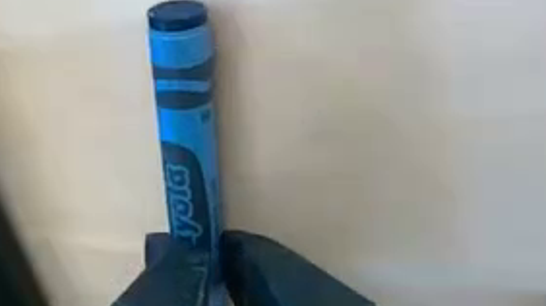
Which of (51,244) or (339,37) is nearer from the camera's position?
(339,37)

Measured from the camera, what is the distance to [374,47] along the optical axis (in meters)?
0.08

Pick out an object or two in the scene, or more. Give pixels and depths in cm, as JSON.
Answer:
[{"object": "blue crayon", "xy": [182, 148], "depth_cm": 8.5}]

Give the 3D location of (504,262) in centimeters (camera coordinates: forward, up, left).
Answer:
(8.5, -1.4, -2.9)

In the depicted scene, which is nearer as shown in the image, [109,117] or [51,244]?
[109,117]

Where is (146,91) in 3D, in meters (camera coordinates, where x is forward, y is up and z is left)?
(0.090, 0.009, 0.019)

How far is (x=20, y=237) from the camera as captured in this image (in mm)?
119

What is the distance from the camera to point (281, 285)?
3.25 inches

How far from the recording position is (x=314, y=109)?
0.08 meters

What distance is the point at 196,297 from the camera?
0.08 m

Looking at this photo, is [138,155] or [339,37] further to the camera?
[138,155]

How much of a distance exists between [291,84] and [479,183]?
26 mm

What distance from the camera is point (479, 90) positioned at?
0.07 metres

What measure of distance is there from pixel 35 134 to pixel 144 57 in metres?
0.03

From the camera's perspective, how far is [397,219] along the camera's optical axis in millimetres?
87

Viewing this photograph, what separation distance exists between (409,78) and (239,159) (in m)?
0.03

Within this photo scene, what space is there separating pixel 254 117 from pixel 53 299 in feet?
0.23

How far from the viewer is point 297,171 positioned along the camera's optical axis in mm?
87
